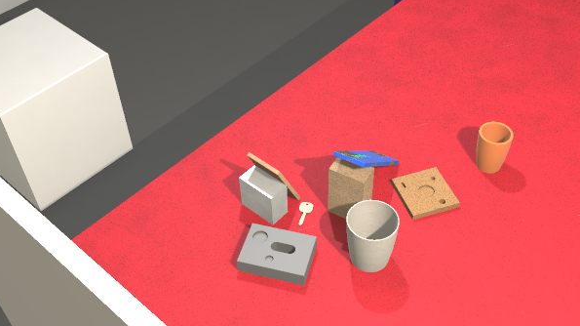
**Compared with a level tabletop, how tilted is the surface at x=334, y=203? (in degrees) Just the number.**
90

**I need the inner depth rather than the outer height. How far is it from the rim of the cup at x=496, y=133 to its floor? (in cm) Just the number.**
7.1

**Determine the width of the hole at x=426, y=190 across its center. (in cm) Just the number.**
2.7

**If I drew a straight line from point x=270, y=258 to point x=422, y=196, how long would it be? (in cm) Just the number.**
27.9

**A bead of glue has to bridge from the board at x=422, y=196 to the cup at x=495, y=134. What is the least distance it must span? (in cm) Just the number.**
7.0

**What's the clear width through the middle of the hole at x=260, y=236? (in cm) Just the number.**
2.4

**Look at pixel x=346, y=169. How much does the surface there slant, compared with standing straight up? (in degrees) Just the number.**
89

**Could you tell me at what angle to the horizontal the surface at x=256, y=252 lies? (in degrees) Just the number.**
0

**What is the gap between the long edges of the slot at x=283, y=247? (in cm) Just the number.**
1.7

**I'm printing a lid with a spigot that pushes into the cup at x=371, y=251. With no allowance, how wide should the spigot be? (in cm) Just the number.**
7.4

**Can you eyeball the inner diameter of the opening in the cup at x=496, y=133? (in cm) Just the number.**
4.7

